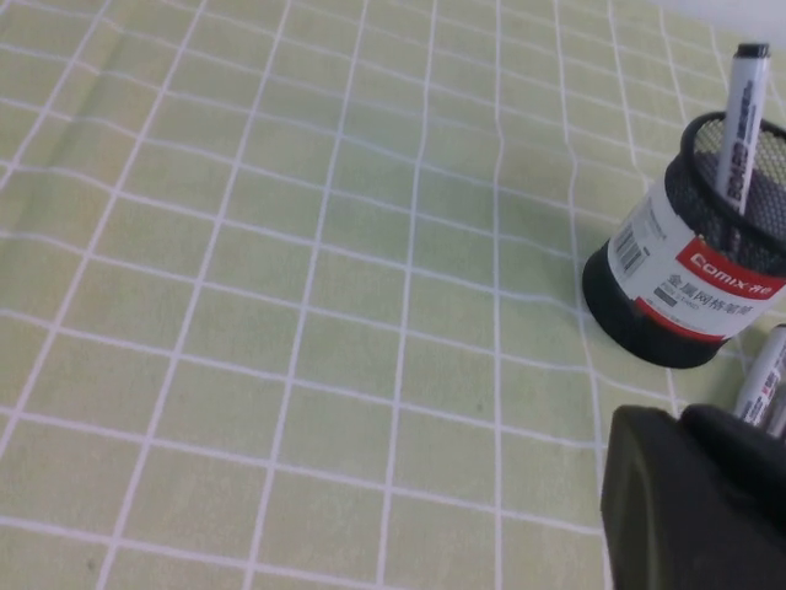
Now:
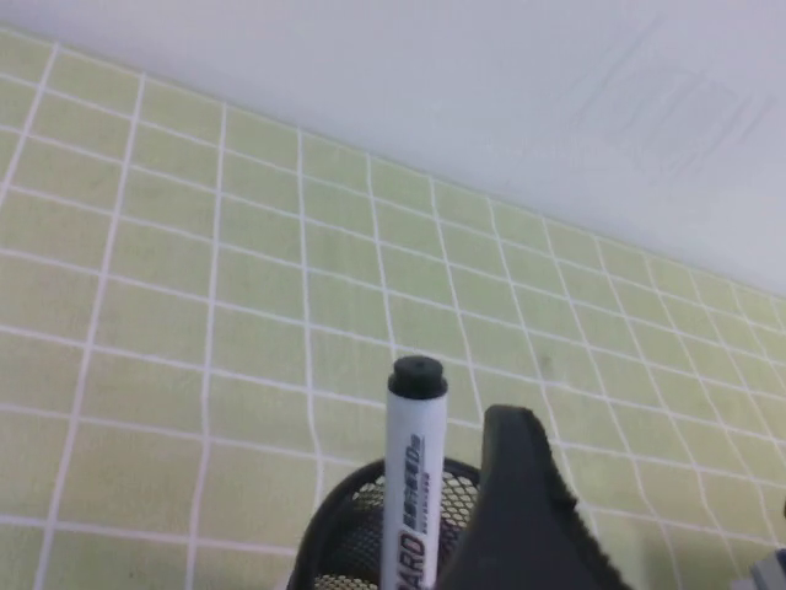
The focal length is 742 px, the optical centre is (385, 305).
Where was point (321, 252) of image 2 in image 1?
[629, 65]
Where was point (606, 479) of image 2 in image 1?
out of view
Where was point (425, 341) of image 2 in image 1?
hidden
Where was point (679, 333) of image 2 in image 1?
out of view
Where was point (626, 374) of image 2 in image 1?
out of view
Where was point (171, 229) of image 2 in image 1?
[529, 44]
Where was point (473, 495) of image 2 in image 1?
[773, 147]
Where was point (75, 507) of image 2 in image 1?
[506, 180]
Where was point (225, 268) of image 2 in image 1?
[566, 70]
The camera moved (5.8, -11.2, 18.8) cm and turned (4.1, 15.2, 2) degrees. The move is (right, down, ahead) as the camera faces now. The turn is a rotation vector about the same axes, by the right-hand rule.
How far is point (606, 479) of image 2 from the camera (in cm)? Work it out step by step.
Match in image 1: out of view, so can't triangulate
Depth: about 39.5 cm
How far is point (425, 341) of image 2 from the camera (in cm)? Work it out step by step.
Match in image 1: hidden, so can't triangulate
Depth: about 40.3 cm
